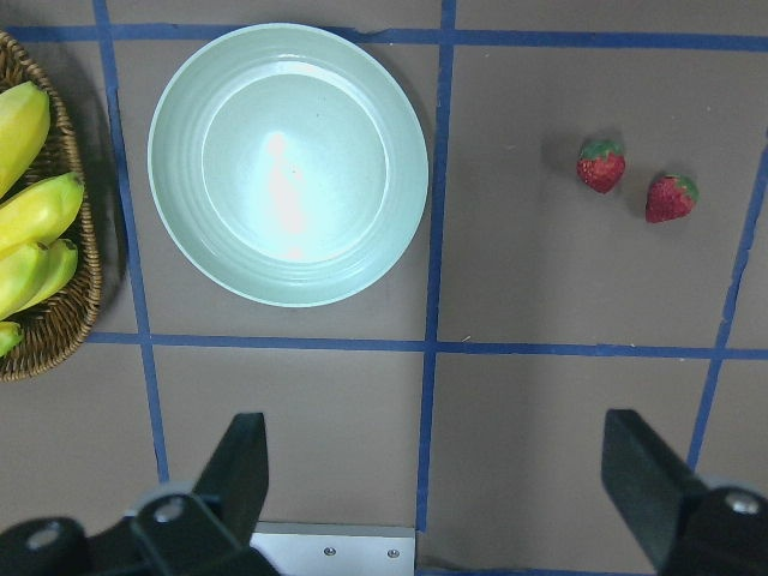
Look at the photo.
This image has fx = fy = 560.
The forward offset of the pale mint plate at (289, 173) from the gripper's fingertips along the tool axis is 27.3 centimetres.
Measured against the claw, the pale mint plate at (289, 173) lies left.
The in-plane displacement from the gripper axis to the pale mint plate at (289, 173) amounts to 9.4 centimetres to the left and 6.7 centimetres up.
